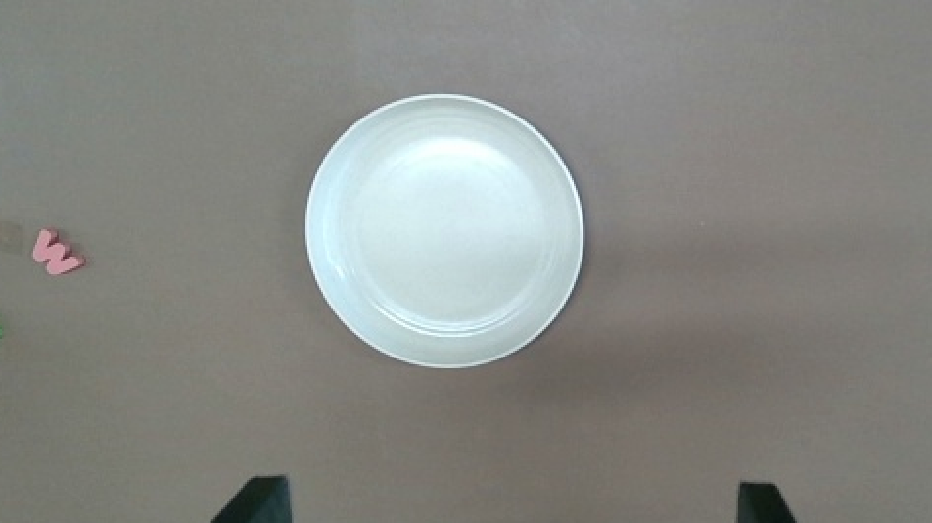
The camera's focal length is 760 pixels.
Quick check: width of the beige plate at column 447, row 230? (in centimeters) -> About 20.0 cm across.
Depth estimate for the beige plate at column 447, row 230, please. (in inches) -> The depth is 22.0 in.
